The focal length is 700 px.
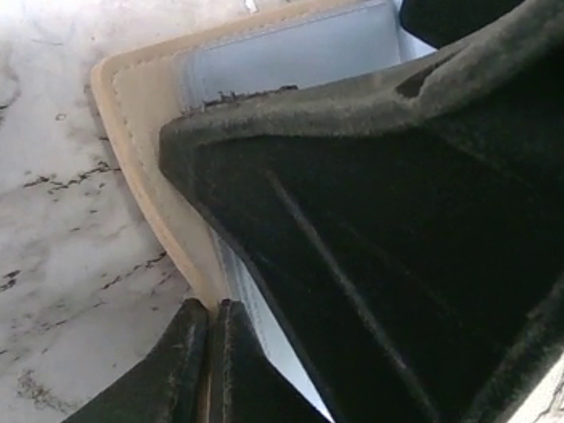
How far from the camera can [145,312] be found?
15.1 centimetres

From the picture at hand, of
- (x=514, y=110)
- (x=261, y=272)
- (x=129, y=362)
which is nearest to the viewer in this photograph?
(x=514, y=110)

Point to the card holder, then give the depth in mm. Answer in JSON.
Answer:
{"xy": [135, 131], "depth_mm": 143}

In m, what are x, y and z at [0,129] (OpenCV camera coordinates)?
(-0.052, -0.015, 0.127)

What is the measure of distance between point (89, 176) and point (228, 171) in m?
0.035

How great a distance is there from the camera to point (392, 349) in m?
0.100

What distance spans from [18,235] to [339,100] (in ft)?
0.245

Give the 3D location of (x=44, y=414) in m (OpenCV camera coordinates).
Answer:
(-0.049, 0.042, 0.140)

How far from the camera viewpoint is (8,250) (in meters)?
0.131

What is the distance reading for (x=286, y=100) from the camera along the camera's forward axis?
4.02 inches

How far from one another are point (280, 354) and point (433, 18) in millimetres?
91

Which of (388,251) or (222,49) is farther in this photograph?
(222,49)

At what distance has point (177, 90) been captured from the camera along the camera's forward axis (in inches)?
5.82

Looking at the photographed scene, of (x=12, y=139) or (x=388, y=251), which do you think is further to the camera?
(x=12, y=139)

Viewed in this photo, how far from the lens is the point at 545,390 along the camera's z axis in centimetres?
26.0

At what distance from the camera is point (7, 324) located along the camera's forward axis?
133 mm

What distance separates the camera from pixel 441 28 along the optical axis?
174 millimetres
